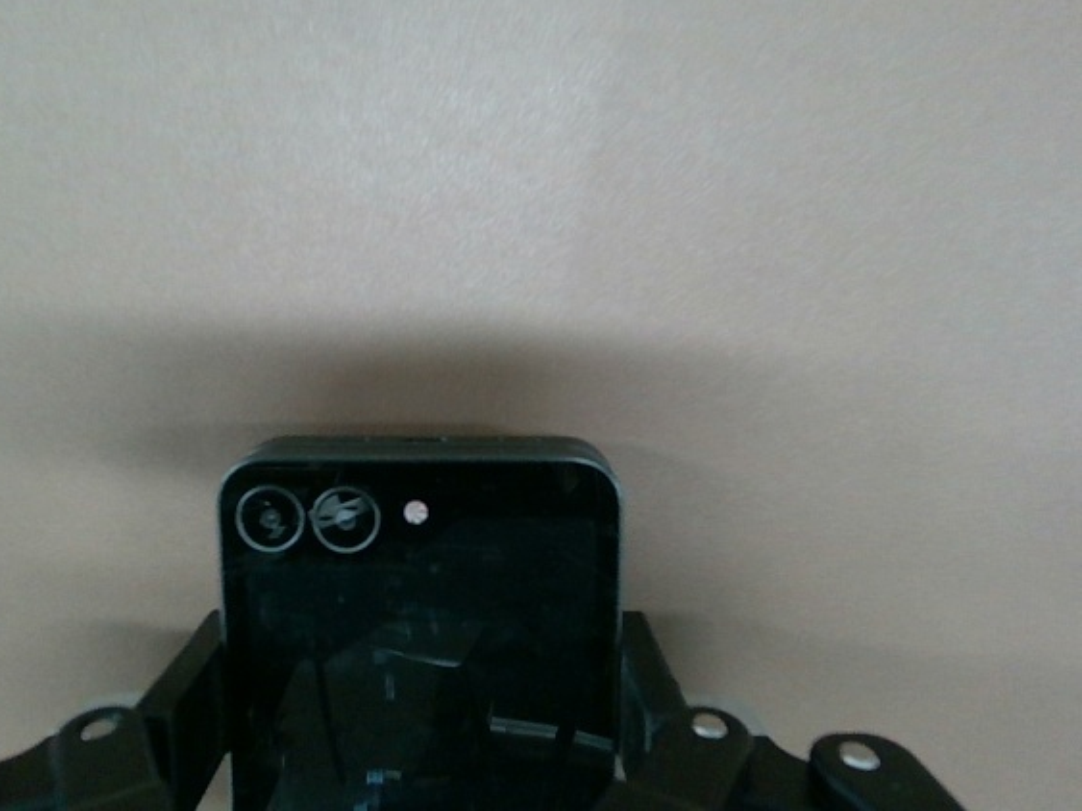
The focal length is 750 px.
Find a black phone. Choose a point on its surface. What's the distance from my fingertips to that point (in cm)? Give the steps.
Where the fingertips would meet: at (426, 639), depth ≈ 16.4 cm
Black phone: at (421, 589), depth ≈ 13.0 cm
Ahead = object depth − fingertip depth = 13.0 − 16.4 = -3.4 cm
Right of the fingertips ≈ 0.1 cm
Down from the fingertips ≈ -2.2 cm
Distance = √(ahead² + right² + down²) = √((-3.4)² + 0.1² + (-2.2)²) = 4.1 cm
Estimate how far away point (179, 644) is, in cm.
15.7
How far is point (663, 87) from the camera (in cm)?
14.3
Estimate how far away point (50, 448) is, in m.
0.15
